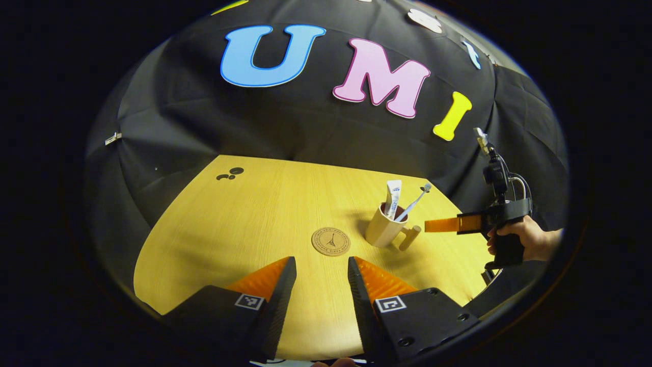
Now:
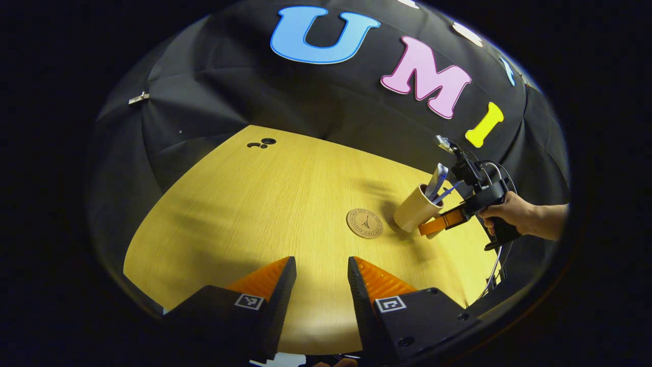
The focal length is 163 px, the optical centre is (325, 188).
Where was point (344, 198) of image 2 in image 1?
[309, 219]
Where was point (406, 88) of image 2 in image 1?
[361, 95]
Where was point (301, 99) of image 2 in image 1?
[260, 124]
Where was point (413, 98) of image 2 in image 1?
[370, 104]
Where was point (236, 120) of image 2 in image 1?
[205, 152]
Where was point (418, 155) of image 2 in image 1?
[389, 160]
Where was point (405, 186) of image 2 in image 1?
[377, 196]
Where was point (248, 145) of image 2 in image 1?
[217, 177]
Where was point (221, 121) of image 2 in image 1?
[191, 154]
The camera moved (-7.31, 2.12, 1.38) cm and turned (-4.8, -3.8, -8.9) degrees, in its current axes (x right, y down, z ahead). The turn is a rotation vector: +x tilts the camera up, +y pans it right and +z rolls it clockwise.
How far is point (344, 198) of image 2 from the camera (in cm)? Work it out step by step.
Same point in image 1: (309, 219)
Lens distortion: small
Without the rotation = (309, 219) rotated by (4.8, 3.8, 8.9) degrees = (316, 203)
Parallax in x = 316 - 344 = -28 px
Pixels from centre = 316 - 325 = -9 px
Depth = (focal length * move right - pixels from centre * move ahead) / parallax = (163 * (-7.31) - (-9) * 1.38) / (-28) = (-1191.53 - (-12.42)) / (-28) = -1179.11 / (-28) = 42.1 cm
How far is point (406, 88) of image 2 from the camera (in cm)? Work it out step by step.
Same point in image 1: (361, 95)
Lens distortion: too large to triangulate
Depth ≈ 42.9 cm
